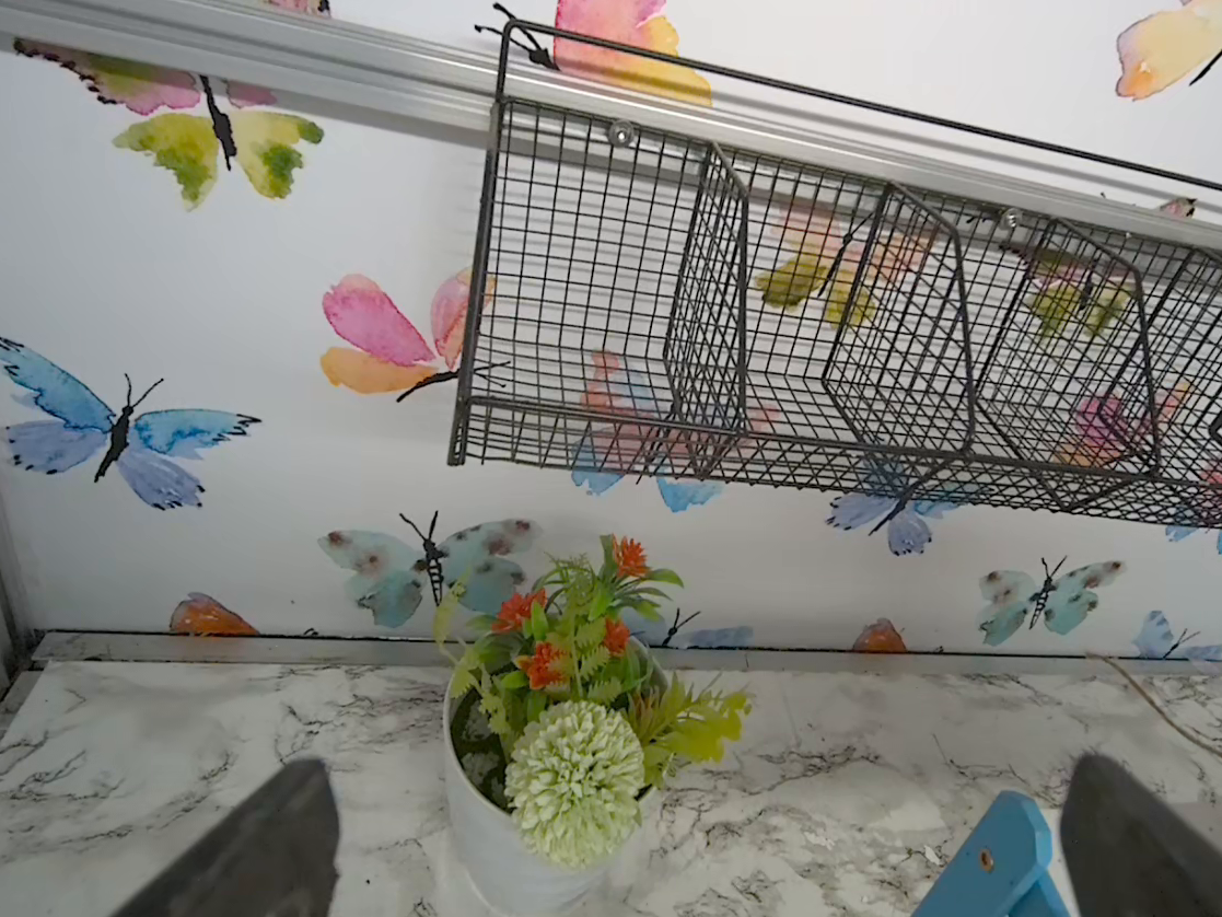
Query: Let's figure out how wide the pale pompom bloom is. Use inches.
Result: 2.4
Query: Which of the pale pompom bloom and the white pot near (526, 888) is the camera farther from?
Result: white pot
